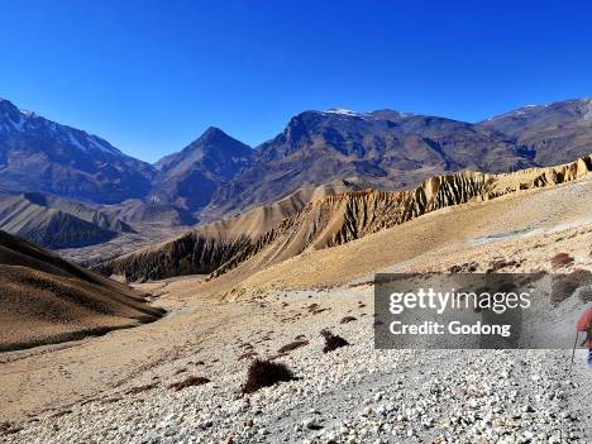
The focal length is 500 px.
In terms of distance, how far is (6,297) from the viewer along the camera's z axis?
65866 millimetres

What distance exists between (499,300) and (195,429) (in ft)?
64.1

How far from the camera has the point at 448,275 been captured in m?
43.3

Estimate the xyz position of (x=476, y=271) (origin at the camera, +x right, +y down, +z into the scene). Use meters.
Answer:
(15.02, 4.13, 41.36)

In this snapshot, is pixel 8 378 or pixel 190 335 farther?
pixel 190 335

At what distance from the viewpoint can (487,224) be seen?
78276 millimetres

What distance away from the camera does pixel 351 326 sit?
33694 millimetres

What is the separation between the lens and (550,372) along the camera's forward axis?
15.5m

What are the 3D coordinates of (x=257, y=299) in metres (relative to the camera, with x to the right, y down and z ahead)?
(-5.68, 11.47, 74.15)

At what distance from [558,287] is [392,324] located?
30.6 ft

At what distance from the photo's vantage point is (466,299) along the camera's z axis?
29.6 meters

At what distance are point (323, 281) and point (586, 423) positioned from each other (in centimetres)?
6622

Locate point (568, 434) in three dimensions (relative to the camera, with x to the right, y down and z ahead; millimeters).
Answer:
(5801, 4524, 10501)

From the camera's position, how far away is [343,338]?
29212 mm

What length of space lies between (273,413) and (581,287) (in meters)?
17.2

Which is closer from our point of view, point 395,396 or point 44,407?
point 395,396

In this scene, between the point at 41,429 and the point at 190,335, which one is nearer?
the point at 41,429

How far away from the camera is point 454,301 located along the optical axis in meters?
30.2

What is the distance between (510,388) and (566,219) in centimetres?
6060

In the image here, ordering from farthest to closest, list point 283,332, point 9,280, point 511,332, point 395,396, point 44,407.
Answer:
1. point 9,280
2. point 283,332
3. point 44,407
4. point 511,332
5. point 395,396

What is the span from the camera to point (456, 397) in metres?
13.5

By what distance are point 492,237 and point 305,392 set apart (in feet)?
202

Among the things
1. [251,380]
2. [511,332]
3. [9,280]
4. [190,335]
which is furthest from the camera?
[9,280]
